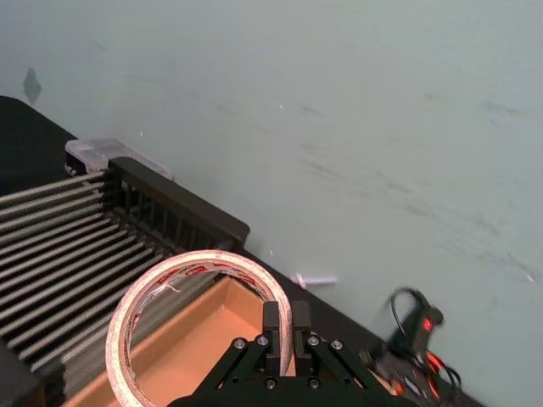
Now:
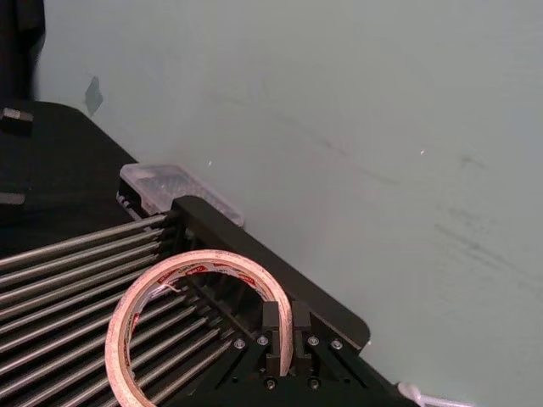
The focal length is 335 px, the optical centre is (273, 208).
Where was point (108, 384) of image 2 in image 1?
[72, 281]
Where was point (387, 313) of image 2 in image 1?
[277, 227]
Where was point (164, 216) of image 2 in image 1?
[101, 173]
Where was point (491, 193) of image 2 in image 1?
[323, 130]
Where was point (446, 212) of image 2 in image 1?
[301, 147]
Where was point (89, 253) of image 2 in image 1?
[46, 200]
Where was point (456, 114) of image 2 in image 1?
[296, 78]
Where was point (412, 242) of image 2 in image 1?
[285, 172]
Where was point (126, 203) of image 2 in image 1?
[74, 171]
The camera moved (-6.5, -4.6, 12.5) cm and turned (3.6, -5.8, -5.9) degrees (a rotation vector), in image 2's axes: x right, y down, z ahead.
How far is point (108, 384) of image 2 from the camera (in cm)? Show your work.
In image 1: (72, 281)
Lens distortion: small
Without the rotation = (72, 281) rotated by (-3.6, 5.8, 5.9) degrees = (106, 280)
Disparity in y = 280 - 384 = -104 px
Pixels from centre = 280 - 208 = 72 px
Depth = (focal length × move down - pixels from centre × move ahead) / disparity = (335 × (-4.6) - 72 × 12.5) / (-104) = (-1541 - 900) / (-104) = -2441 / (-104) = 23.5 cm
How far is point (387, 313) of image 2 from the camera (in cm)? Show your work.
In image 1: (277, 227)
Lens distortion: small
Without the rotation = (277, 227) rotated by (-3.6, 5.8, 5.9) degrees = (308, 250)
Disparity in x = 308 - 387 = -79 px
Pixels from centre = 308 - 273 = 35 px
Depth = (focal length × move right - pixels from centre × move ahead) / disparity = (335 × (-6.5) - 35 × 12.5) / (-79) = (-2177.5 - 437.5) / (-79) = -2615 / (-79) = 33.1 cm
